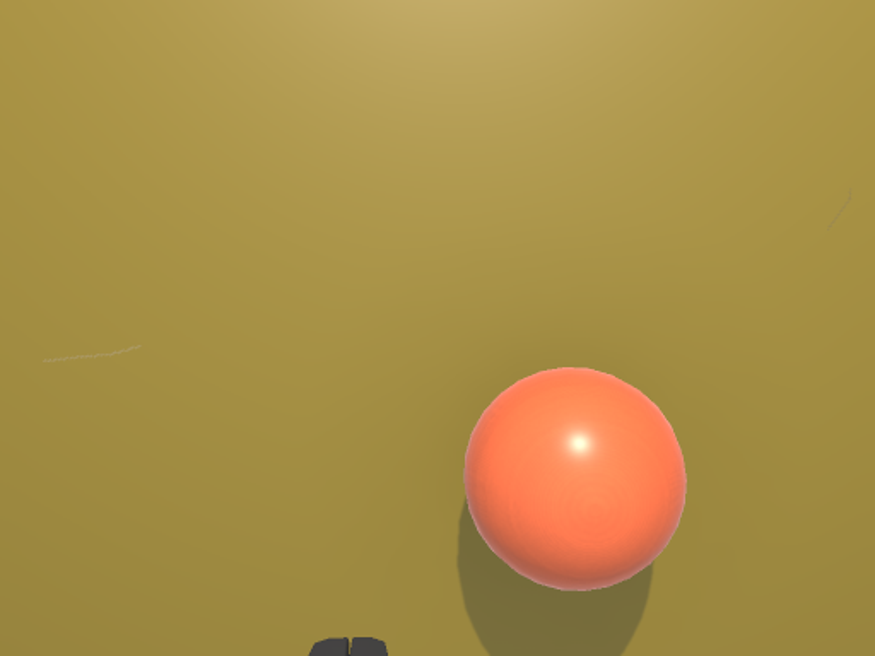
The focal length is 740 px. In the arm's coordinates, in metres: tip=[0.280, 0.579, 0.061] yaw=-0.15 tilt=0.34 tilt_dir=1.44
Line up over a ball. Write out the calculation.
Ball: pixel (575, 479)
Going straight down, the gripper lands at: (370, 560)
Gap right in the image ≈ 0.040 m
Gap up in the image ≈ 0.030 m
Image right, in the arm's axes = (cos(yaw), sin(yaw)) = (cos(-0.15), sin(-0.15)) = (0.989, -0.149)
Image up, in the arm's axes = (-sin(yaw), cos(yaw)) = (0.149, 0.989)
Move = gap right × image right + gap up × image up = 0.040 × (0.989, -0.149) + 0.030 × (0.149, 0.989) = (0.044, 0.024) m
Target = tip + move = (0.280, 0.579) + (0.044, 0.024) = (0.324, 0.603) m
Distance to move = √(0.044² + 0.024²) = 0.050 m
Already lined up (within 0.02 m)? 0.050 ≥ 0.02, so no
